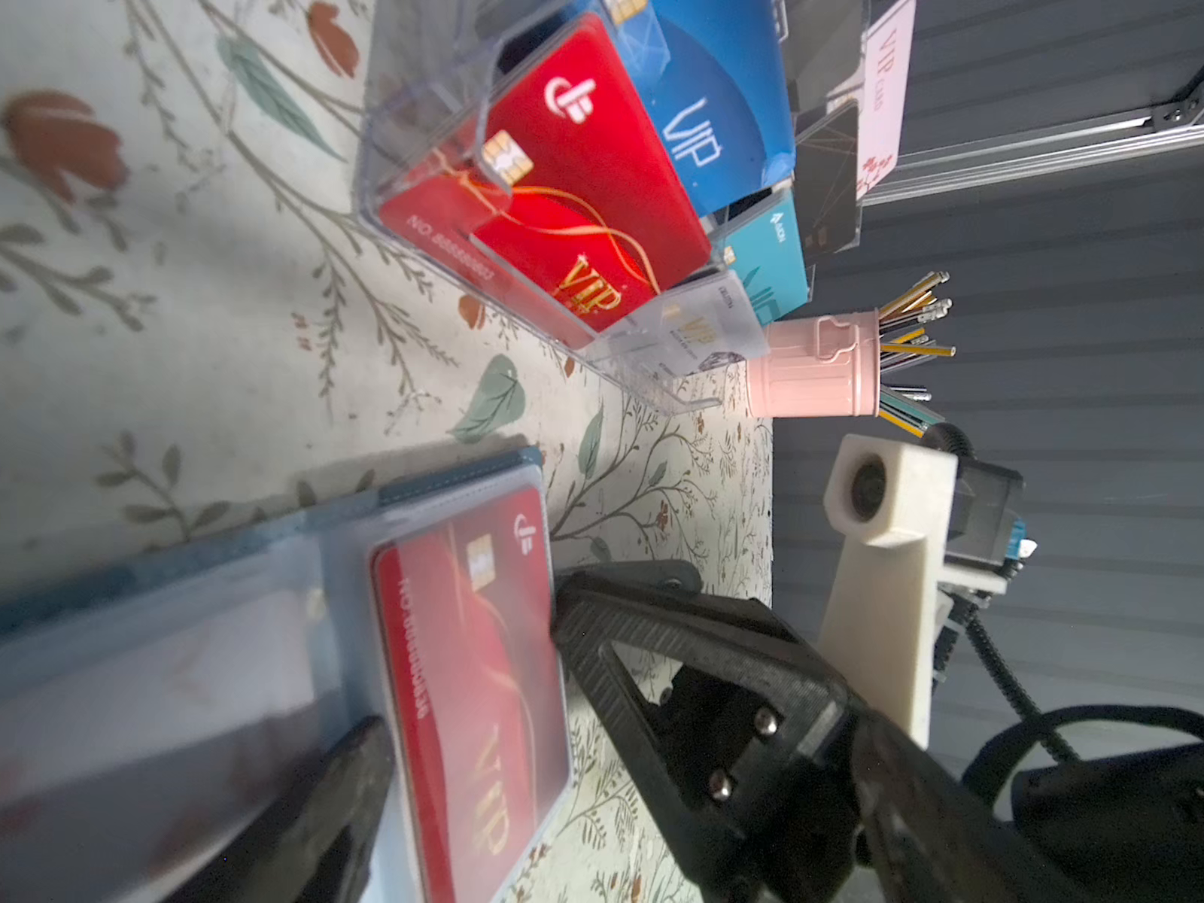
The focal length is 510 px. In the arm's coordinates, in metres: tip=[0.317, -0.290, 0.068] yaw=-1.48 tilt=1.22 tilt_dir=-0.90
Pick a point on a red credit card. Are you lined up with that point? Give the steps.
Red credit card: pixel (475, 687)
Where the gripper would land if lowered vertically: (444, 710)
Error right in the picture ≈ 0.009 m
Error up in the picture ≈ 0.002 m
Picture right, in the arm's axes = (cos(yaw), sin(yaw)) = (cos(-1.48), sin(-1.48)) = (0.091, -0.996)
Picture up, in the arm's axes = (-sin(yaw), cos(yaw)) = (0.996, 0.091)
Move = error right × picture right + error up × picture up = 0.009 × (0.091, -0.996) + 0.002 × (0.996, 0.091) = (0.003, -0.009) m
Target = tip + move = (0.317, -0.290) + (0.003, -0.009) = (0.320, -0.299) m
Distance to move = √(0.003² + (-0.009)²) = 0.009 m
Lined up (within 0.02 m)? 0.009 < 0.02, so yes
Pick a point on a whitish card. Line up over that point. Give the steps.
Whitish card: pixel (131, 687)
Where the gripper would land if lowered vertically: (444, 710)
Error right in the picture ≈ -0.051 m
Error up in the picture ≈ 0.020 m
Picture right, in the arm's axes = (cos(yaw), sin(yaw)) = (cos(-1.48), sin(-1.48)) = (0.091, -0.996)
Picture up, in the arm's axes = (-sin(yaw), cos(yaw)) = (0.996, 0.091)
Move = error right × picture right + error up × picture up = -0.051 × (0.091, -0.996) + 0.020 × (0.996, 0.091) = (0.015, 0.053) m
Target = tip + move = (0.317, -0.290) + (0.015, 0.053) = (0.332, -0.237) m
Distance to move = √(0.015² + 0.053²) = 0.055 m
Lined up before the move (within 0.02 m)? 0.055 ≥ 0.02, so no
